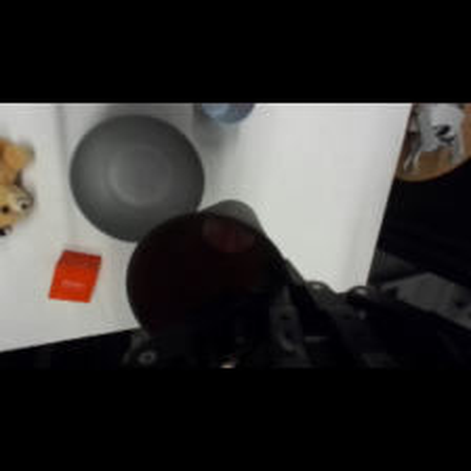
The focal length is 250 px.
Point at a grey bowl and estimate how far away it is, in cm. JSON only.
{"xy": [129, 175], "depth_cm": 39.2}
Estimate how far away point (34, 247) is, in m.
0.385
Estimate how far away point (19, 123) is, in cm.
33.2
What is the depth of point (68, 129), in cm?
35.2
